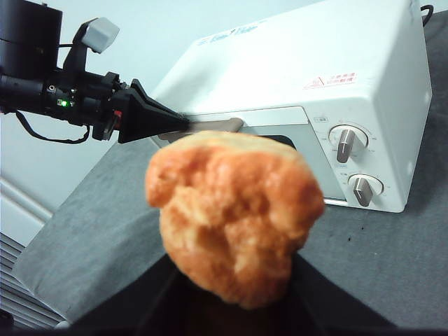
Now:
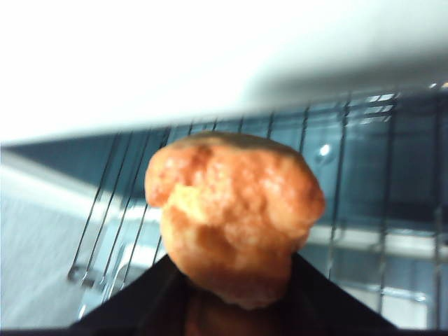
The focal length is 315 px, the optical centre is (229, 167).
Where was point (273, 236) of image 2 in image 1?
moved
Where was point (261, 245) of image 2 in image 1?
moved
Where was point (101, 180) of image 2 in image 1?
hidden
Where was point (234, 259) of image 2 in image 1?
moved
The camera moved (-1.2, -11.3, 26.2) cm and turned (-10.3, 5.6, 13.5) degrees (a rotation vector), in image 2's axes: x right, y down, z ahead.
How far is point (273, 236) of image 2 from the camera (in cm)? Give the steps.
Same point in image 1: it moved, so can't triangulate
Estimated depth ≈ 7.9 cm
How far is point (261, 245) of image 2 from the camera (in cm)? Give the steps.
Same point in image 1: it moved, so can't triangulate
Estimated depth ≈ 7.8 cm
